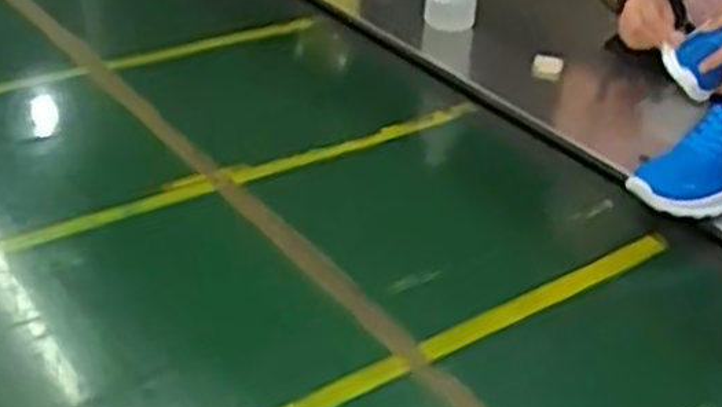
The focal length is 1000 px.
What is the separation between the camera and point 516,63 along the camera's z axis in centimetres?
135.9

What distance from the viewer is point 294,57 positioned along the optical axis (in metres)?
1.522

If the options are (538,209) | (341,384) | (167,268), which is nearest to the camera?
(341,384)

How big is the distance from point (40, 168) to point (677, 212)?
2.435ft

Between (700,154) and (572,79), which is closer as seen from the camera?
(700,154)

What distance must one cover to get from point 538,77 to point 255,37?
16.79 inches

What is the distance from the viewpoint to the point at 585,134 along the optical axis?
1.471m

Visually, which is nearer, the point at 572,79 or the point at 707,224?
the point at 707,224

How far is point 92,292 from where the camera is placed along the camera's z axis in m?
0.942

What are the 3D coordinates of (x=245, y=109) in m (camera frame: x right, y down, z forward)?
(-0.178, -0.146, 1.549)

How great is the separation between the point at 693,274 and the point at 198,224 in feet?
1.743

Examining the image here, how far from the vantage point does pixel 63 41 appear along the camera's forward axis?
4.745 feet

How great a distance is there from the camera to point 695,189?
1.030 metres

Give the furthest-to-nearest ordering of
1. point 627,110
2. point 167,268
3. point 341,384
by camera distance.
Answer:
point 627,110 → point 167,268 → point 341,384

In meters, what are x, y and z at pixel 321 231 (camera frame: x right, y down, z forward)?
(-0.045, 0.032, 1.125)

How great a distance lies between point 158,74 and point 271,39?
0.566 ft

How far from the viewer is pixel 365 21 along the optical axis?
1512 mm

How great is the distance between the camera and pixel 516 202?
1.258 m

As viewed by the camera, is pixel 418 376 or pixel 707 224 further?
pixel 707 224

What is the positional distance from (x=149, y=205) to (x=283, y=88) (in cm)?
51.8

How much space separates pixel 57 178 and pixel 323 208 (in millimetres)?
331

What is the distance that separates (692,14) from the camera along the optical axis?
139.2cm

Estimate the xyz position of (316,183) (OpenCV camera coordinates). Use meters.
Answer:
(-0.051, -0.023, 1.157)
